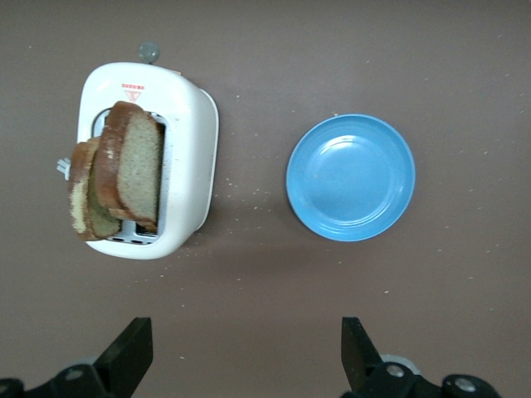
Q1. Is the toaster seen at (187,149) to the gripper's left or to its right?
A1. Left.

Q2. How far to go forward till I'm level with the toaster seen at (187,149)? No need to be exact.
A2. Approx. 8 in.

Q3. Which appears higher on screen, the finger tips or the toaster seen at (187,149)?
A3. The toaster seen at (187,149).

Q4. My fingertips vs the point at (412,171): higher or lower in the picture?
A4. Lower.

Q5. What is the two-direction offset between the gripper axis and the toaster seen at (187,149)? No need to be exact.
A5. 3 in left, then 4 in up.

